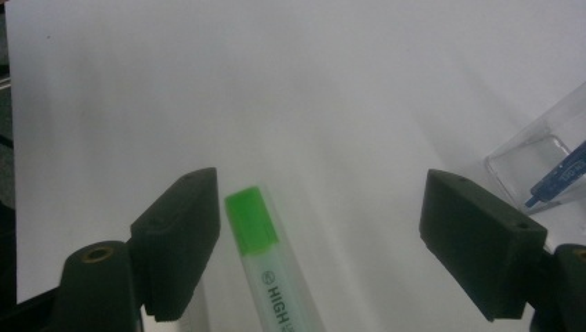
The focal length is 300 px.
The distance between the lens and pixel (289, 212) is twenty centimetres.
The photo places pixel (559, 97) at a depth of twenty-two centimetres.
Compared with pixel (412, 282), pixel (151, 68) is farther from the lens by seven centimetres.
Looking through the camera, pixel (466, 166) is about twenty-one centimetres away.
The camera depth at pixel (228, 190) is twenty-one centimetres.
